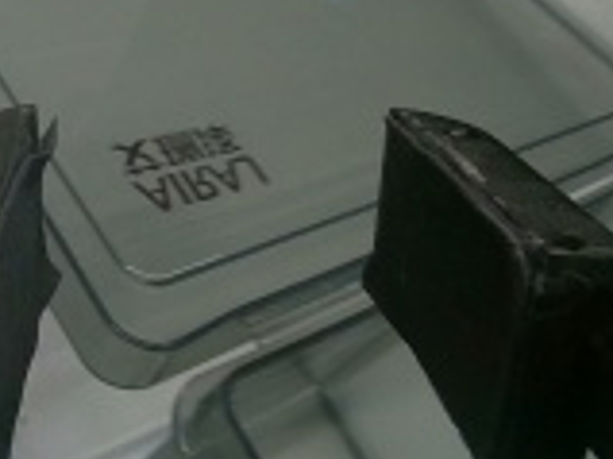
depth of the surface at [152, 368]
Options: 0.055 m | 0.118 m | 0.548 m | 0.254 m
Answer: 0.118 m
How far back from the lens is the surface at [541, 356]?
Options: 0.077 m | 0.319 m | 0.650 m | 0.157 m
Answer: 0.077 m
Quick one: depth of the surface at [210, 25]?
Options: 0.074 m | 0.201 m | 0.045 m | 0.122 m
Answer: 0.201 m
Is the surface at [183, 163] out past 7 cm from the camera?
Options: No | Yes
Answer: Yes
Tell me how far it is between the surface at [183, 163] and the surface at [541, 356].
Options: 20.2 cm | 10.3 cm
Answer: 10.3 cm
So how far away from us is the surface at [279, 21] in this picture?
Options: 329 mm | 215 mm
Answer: 215 mm
